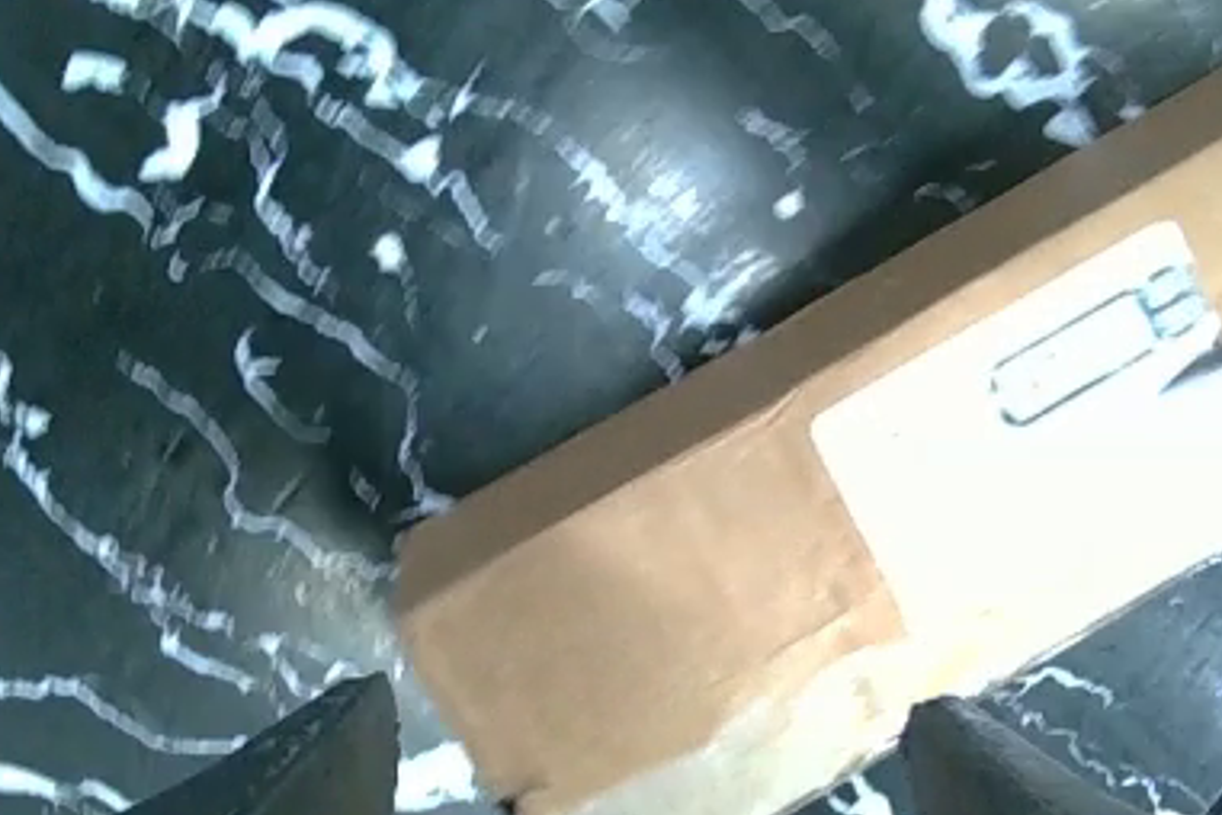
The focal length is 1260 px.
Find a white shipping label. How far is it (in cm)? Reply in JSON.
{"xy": [1031, 460], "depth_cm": 23.1}
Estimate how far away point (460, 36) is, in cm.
26.7
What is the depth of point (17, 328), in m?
0.26
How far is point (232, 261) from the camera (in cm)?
26.8
